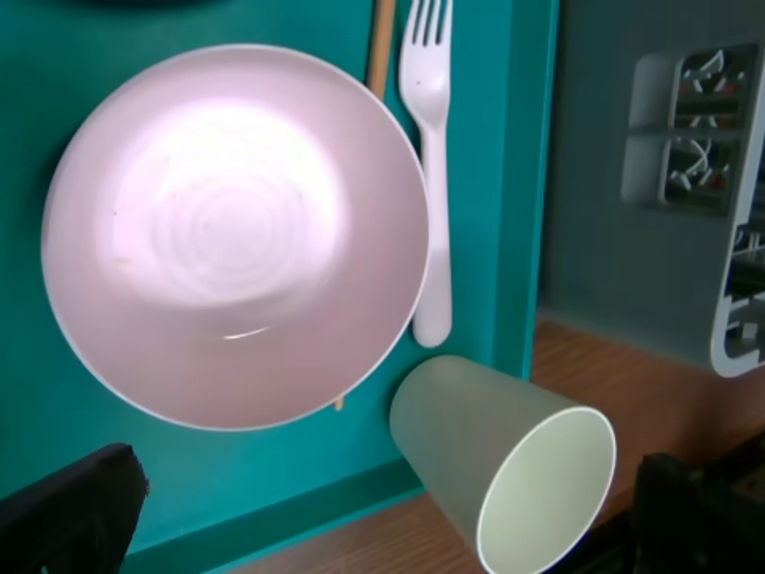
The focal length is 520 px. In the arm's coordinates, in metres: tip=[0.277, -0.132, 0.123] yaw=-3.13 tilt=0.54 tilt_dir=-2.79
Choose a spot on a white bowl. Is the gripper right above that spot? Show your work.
White bowl: at (236, 233)
Spot straight below the gripper: (227, 295)
Gap right in the picture ~ 0.005 m
Gap up in the picture ~ 0.024 m
Picture right, in the arm's axes = (cos(yaw), sin(yaw)) = (cos(-3.13), sin(-3.13)) = (-1.000, -0.012)
Picture up, in the arm's axes = (-sin(yaw), cos(yaw)) = (0.012, -1.000)
Move = gap right * picture right + gap up * picture up = 0.005 * (-1.000, -0.012) + 0.024 * (0.012, -1.000) = (-0.005, -0.024) m
New position = tip + move = (0.277, -0.132) + (-0.005, -0.024) = (0.272, -0.156) m
Distance to move = sqrt((-0.005)**2 + (-0.024)**2) = 0.025 m
Lined up (within 0.02 m)? 0.025 >= 0.02, so no
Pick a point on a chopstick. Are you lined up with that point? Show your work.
Chopstick: at (378, 64)
Spot straight below the gripper: (227, 295)
Gap right in the picture ~ 0.065 m
Gap up in the picture ~ 0.087 m
Picture right, in the arm's axes = (cos(yaw), sin(yaw)) = (cos(-3.13), sin(-3.13)) = (-1.000, -0.012)
Picture up, in the arm's axes = (-sin(yaw), cos(yaw)) = (0.012, -1.000)
Move = gap right * picture right + gap up * picture up = 0.065 * (-1.000, -0.012) + 0.087 * (0.012, -1.000) = (-0.064, -0.088) m
New position = tip + move = (0.277, -0.132) + (-0.064, -0.088) = (0.213, -0.220) m
Distance to move = sqrt((-0.064)**2 + (-0.088)**2) = 0.109 m
Lined up (within 0.02 m)? 0.109 >= 0.02, so no
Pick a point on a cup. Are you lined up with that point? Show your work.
Cup: at (509, 448)
Spot straight below the gripper: (227, 295)
Gap right in the picture ~ 0.078 m
Gap up in the picture ~ -0.049 m
Picture right, in the arm's axes = (cos(yaw), sin(yaw)) = (cos(-3.13), sin(-3.13)) = (-1.000, -0.012)
Picture up, in the arm's axes = (-sin(yaw), cos(yaw)) = (0.012, -1.000)
Move = gap right * picture right + gap up * picture up = 0.078 * (-1.000, -0.012) + (-0.049) * (0.012, -1.000) = (-0.079, 0.048) m
New position = tip + move = (0.277, -0.132) + (-0.079, 0.048) = (0.198, -0.084) m
Distance to move = sqrt((-0.079)**2 + 0.048**2) = 0.092 m
Lined up (within 0.02 m)? 0.092 >= 0.02, so no
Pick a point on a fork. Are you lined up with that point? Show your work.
Fork: at (424, 82)
Spot straight below the gripper: (227, 295)
Gap right in the picture ~ 0.086 m
Gap up in the picture ~ 0.081 m
Picture right, in the arm's axes = (cos(yaw), sin(yaw)) = (cos(-3.13), sin(-3.13)) = (-1.000, -0.012)
Picture up, in the arm's axes = (-sin(yaw), cos(yaw)) = (0.012, -1.000)
Move = gap right * picture right + gap up * picture up = 0.086 * (-1.000, -0.012) + 0.081 * (0.012, -1.000) = (-0.085, -0.082) m
New position = tip + move = (0.277, -0.132) + (-0.085, -0.082) = (0.192, -0.214) m
Distance to move = sqrt((-0.085)**2 + (-0.082)**2) = 0.118 m
Lined up (within 0.02 m)? 0.118 >= 0.02, so no
